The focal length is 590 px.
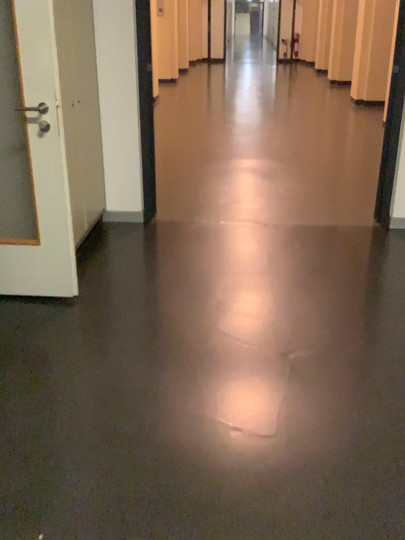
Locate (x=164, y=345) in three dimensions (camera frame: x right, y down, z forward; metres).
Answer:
(-0.17, 0.34, 2.74)

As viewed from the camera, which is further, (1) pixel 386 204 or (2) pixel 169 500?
(1) pixel 386 204

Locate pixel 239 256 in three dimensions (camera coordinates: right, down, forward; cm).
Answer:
(23, -8, 369)

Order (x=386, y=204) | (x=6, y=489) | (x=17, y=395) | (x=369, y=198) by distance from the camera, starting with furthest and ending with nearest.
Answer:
(x=369, y=198)
(x=386, y=204)
(x=17, y=395)
(x=6, y=489)

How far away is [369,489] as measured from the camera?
6.31ft

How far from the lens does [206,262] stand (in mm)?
3620

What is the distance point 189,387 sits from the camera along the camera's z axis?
2435 mm

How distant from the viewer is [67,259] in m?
3.05

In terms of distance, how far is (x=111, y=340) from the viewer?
9.13 ft

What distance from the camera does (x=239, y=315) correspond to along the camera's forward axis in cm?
300

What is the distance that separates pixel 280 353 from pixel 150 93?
7.19 ft

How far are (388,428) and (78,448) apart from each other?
1118 mm

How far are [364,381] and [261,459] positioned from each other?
25.6 inches

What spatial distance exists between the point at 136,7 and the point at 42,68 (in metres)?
1.43

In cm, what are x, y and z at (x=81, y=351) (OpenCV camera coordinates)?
(-54, 36, 269)

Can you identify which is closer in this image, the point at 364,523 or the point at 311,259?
the point at 364,523

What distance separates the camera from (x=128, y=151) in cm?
414

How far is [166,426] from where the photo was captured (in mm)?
2215

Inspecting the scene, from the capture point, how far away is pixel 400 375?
2493 mm

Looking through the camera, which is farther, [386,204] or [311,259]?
[386,204]

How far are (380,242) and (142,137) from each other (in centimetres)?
178

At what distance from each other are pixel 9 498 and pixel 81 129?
2.62 meters

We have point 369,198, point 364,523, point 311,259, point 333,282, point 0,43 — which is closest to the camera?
point 364,523
